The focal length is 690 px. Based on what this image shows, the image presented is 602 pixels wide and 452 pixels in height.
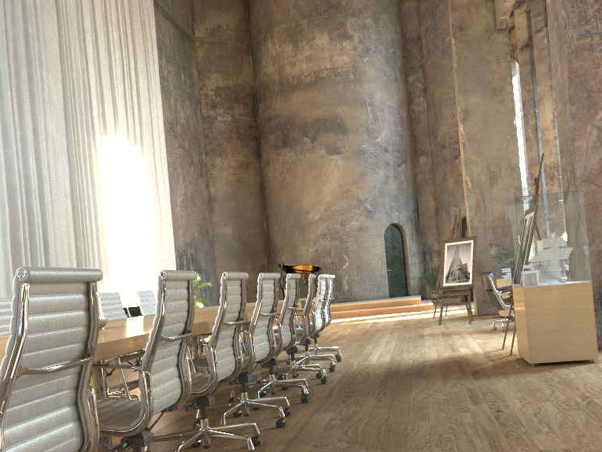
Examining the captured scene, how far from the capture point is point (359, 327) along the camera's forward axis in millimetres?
13591

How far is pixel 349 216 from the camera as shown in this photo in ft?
68.8

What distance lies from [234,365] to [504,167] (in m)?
11.1

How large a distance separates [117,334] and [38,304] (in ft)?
4.66

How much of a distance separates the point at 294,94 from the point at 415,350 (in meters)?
14.5

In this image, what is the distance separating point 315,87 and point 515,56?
6.63 metres

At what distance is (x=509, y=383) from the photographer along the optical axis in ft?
17.6

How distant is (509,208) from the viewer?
30408 millimetres

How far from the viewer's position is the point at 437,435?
3.82 metres

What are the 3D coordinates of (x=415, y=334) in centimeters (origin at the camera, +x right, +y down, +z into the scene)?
(182, 172, 1087)

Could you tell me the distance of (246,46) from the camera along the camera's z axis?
23.6 metres

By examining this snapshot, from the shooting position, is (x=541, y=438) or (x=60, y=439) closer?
(x=60, y=439)

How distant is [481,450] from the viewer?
3.39 meters

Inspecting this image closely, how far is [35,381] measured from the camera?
1.92 meters

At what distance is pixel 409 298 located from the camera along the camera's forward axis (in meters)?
18.6

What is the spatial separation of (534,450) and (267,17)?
67.8ft

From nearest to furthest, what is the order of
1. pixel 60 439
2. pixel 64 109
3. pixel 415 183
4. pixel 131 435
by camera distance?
1. pixel 60 439
2. pixel 131 435
3. pixel 64 109
4. pixel 415 183

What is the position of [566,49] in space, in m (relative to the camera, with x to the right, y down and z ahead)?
(2.70, -1.79, 7.18)

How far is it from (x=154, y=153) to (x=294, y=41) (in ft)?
22.4

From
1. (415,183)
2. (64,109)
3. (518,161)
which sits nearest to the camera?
(64,109)

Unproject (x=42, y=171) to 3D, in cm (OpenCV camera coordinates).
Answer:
(-434, -91, 1185)

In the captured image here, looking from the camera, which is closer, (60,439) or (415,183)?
(60,439)

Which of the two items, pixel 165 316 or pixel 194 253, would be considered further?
pixel 194 253
